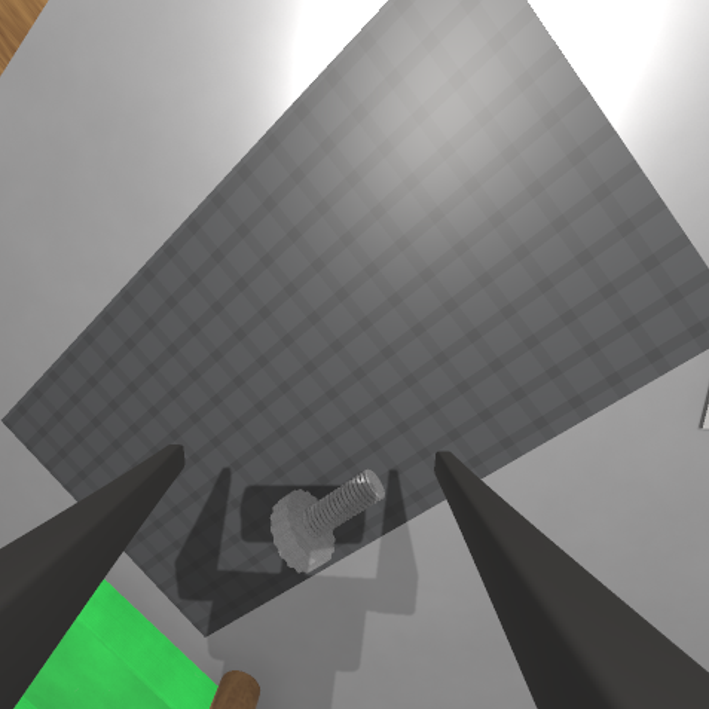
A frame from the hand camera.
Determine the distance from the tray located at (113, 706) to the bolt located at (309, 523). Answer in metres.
0.336 metres.
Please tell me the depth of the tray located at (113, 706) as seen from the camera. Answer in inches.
11.6 inches.
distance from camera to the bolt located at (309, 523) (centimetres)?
19.9 centimetres.
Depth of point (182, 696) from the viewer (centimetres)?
25.5 centimetres.
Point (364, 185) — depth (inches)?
7.3 inches.
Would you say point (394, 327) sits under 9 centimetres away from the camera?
No.
